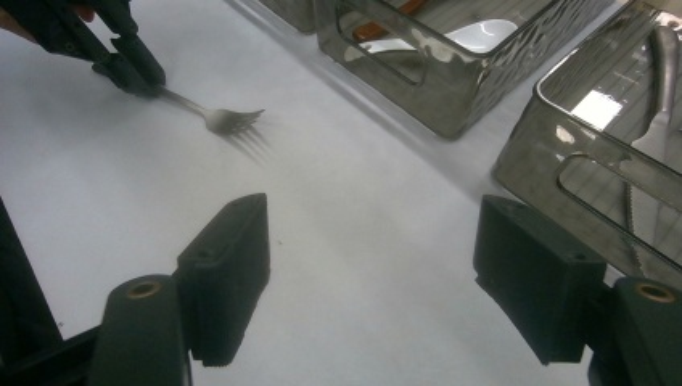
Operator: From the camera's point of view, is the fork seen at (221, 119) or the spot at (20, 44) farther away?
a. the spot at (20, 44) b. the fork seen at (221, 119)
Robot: a
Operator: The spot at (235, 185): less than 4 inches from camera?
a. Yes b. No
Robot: b
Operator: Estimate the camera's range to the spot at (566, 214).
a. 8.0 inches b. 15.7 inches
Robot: a
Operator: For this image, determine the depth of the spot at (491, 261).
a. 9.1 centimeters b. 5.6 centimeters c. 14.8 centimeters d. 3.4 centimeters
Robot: a
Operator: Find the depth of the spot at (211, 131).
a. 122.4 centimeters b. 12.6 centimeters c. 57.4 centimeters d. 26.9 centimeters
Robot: d
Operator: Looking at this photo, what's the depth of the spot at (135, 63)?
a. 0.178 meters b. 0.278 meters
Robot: b
